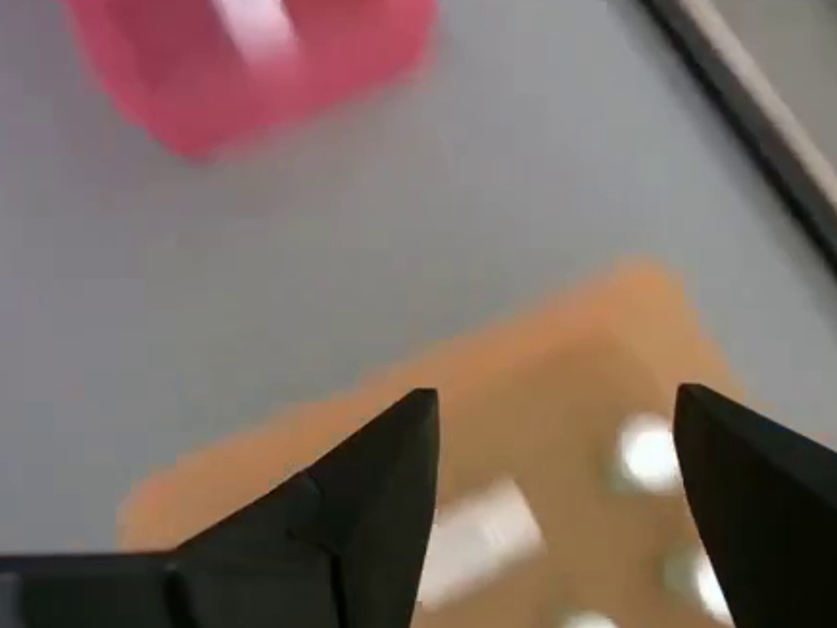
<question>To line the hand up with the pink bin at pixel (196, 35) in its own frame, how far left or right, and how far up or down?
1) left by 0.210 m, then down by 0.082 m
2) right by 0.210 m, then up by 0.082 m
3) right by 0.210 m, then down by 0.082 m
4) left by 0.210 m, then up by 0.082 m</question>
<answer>4</answer>
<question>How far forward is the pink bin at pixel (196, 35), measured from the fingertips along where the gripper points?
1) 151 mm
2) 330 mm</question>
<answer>2</answer>
